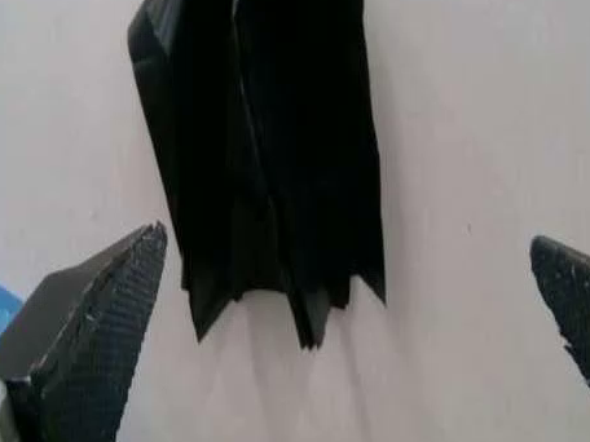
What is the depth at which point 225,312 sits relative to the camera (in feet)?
1.890

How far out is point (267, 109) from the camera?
0.381 meters

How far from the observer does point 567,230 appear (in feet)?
1.424

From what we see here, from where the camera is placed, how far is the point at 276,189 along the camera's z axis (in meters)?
0.389

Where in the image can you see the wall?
[439,241]

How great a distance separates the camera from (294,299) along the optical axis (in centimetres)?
40.5

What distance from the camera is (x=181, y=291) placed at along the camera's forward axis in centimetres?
58.8

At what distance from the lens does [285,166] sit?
0.399 meters
